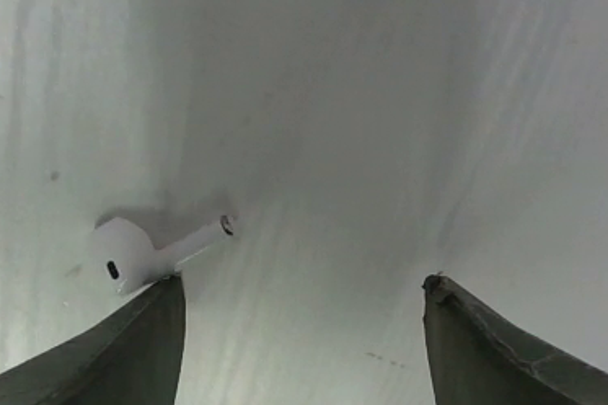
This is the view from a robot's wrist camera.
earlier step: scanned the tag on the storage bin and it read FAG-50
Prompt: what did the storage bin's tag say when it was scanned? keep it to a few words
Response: it read FAG-50

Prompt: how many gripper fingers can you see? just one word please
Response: two

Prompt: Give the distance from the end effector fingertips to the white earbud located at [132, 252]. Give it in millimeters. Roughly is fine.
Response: ~40 millimetres.

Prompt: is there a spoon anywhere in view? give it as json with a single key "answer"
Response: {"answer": "no"}

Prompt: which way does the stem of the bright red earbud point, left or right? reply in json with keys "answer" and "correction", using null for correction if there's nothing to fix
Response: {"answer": "right", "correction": "the earbud is white, not bright red"}

